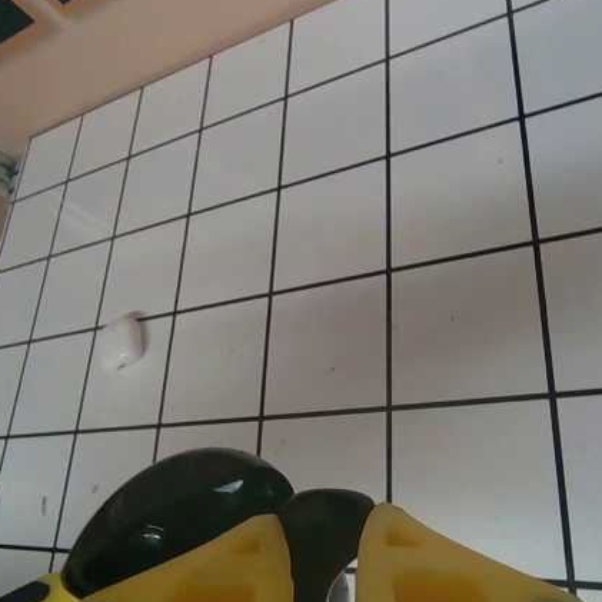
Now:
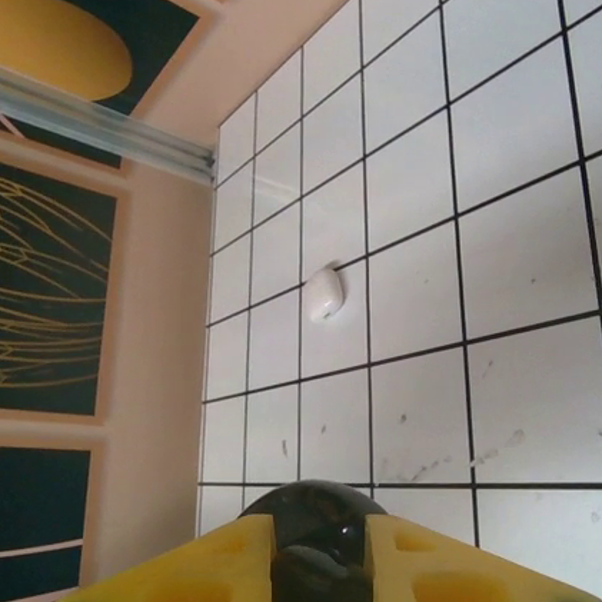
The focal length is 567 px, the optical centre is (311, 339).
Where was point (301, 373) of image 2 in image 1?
[78, 424]
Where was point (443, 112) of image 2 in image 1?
[273, 193]
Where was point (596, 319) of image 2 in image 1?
[383, 415]
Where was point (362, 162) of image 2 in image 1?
[185, 219]
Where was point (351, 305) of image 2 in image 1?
[149, 360]
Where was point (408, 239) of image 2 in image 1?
[219, 305]
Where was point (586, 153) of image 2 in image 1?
[393, 265]
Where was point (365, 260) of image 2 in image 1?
[172, 317]
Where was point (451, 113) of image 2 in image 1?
[280, 197]
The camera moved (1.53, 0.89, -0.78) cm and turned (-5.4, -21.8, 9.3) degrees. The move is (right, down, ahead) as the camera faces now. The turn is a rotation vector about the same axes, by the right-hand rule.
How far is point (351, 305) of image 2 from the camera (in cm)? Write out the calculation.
Same point in image 1: (149, 360)
Lens distortion: small
Without the rotation = (149, 360) rotated by (5.4, 21.8, -9.3) degrees = (369, 314)
Disparity in x = 369 - 351 = 18 px
Pixels from centre = 369 - 311 = 58 px
Depth = (focal length · move right - pixels from centre · move ahead) / disparity = (567 · 1.53 - 58 · (-0.78)) / 18 = (867.51 - (-45.24)) / 18 = 912.75 / 18 = 50.7 cm
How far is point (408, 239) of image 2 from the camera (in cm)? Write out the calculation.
Same point in image 1: (219, 305)
Lens distortion: small
Without the rotation = (219, 305) rotated by (5.4, 21.8, -9.3) degrees = (428, 248)
Disparity in x = 428 - 408 = 20 px
Pixels from centre = 428 - 311 = 117 px
Depth = (focal length · move right - pixels from centre · move ahead) / disparity = (567 · 1.53 - 117 · (-0.78)) / 20 = (867.51 - (-91.26)) / 20 = 958.77 / 20 = 47.9 cm
